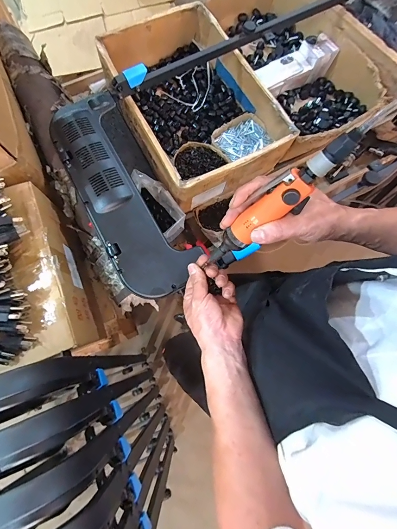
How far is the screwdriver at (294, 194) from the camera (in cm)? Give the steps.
Opposite edges: (219, 267), (360, 127)
Real size across the view ≈ 25.4 cm
Size in pixels = sqrt((360 - 219)^2 + (267 - 127)^2) = 199 px
Focal length ≈ 290 px
Depth = focal length * real size / size in pixels = 290 * 25.4 / 199 = 37.0 cm
